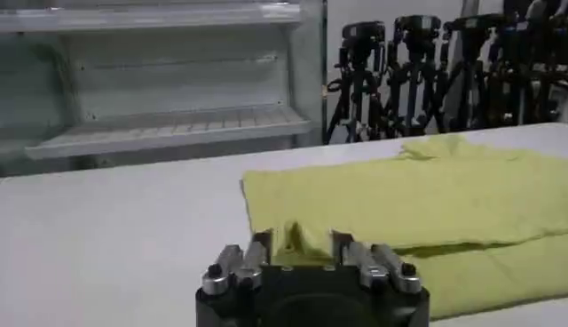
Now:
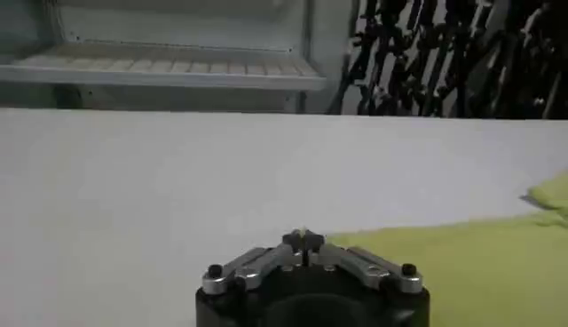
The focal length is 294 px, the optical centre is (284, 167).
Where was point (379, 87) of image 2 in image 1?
[361, 123]
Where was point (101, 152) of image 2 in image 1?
[123, 195]
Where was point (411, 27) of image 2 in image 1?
[377, 69]
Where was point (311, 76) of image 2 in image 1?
[298, 121]
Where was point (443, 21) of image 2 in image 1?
[408, 60]
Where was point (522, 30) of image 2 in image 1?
[478, 59]
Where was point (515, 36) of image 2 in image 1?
[473, 65]
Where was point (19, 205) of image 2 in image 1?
[67, 236]
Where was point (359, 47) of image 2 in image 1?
[338, 91]
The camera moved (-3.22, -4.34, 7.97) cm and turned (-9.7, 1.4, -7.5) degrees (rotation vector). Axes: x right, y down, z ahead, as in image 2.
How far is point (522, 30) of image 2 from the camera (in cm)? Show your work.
In image 1: (478, 59)
Lens distortion: small
Without the rotation = (478, 59) rotated by (9.7, -1.4, 7.5) degrees = (498, 29)
Disparity in x = 498 − 522 = -24 px
Pixels from centre = 498 − 284 = 214 px
Depth = (focal length × move right − pixels from centre × move ahead) / disparity = (294 × (-3.22) − 214 × 7.97) / (-24) = (-946.68 − 1705.58) / (-24) = -2652.26 / (-24) = 110.5 cm
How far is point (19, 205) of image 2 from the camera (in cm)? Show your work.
In image 1: (67, 236)
Lens distortion: small
Without the rotation = (67, 236) rotated by (9.7, -1.4, 7.5) degrees = (56, 157)
Disparity in y = 157 − 205 = -48 px
Pixels from centre = 157 − 167 = -10 px
Depth = (focal length × move down − pixels from centre × move ahead) / disparity = (294 × (-4.34) − (-10) × 7.97) / (-48) = (-1275.96 − (-79.7)) / (-48) = -1196.26 / (-48) = 24.9 cm
